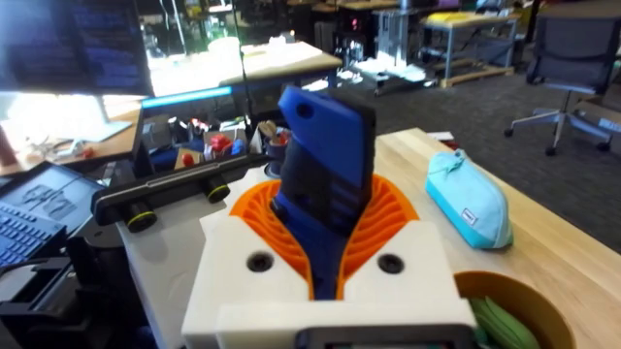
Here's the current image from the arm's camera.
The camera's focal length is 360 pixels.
Depth ordering question: the spot at pixel (474, 150) in front of the spot at pixel (468, 249) relative to the camera?
No.
How do the spot at pixel (497, 225) and the spot at pixel (382, 150) compare, which is closer to the camera?
spot at pixel (497, 225)
Which of these is closer to the viewer: the spot at pixel (276, 91) or the spot at pixel (423, 43)?
spot at pixel (276, 91)
Find the distance between the spot at pixel (497, 225) and the spot at pixel (468, 249). (Unit: m) Number only.
0.06
What's the distance from my viewpoint to the spot at pixel (604, 155), in m? Number only.
2.59
